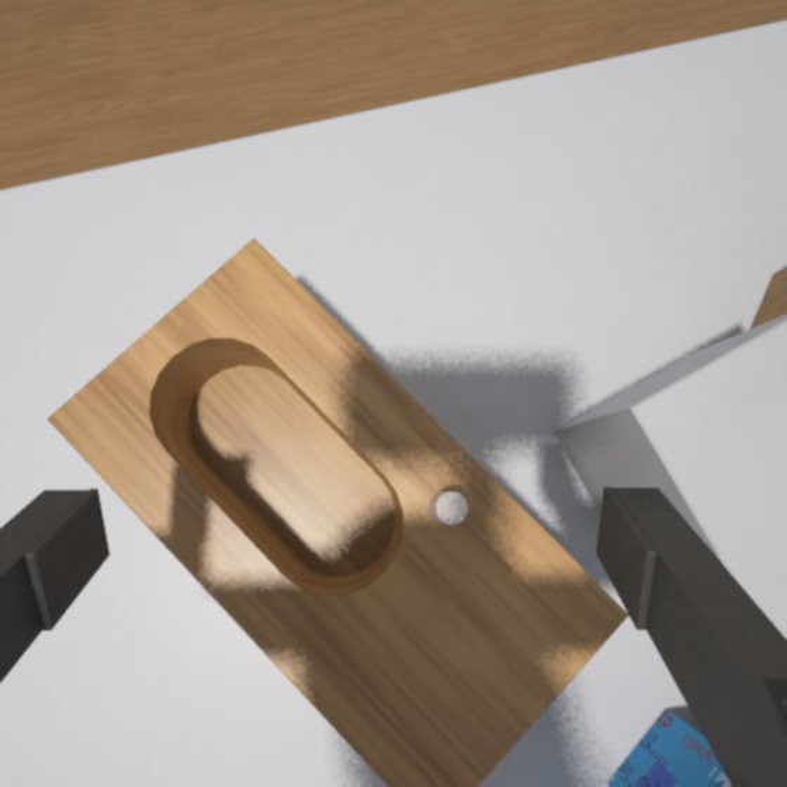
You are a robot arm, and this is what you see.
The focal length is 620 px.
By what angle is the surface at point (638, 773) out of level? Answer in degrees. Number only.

90

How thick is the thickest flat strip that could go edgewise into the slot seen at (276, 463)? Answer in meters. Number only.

0.04

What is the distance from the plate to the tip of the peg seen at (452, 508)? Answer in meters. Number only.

0.02

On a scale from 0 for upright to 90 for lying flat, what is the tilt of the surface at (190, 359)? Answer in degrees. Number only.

0

